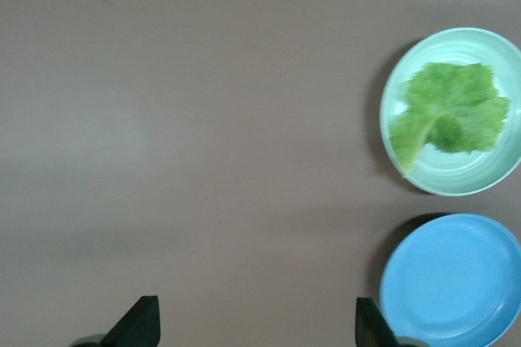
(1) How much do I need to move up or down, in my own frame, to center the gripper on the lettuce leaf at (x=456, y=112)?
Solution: I'd say 13.4 centimetres up.
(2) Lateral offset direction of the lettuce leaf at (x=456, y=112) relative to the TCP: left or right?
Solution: Should be right.
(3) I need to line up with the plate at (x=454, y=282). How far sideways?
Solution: My estimate is 24.8 centimetres right.
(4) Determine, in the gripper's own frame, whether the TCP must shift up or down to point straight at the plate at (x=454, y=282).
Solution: It's down in the gripper's frame.
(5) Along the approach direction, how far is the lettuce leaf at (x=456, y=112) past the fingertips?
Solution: Roughly 24.7 centimetres.
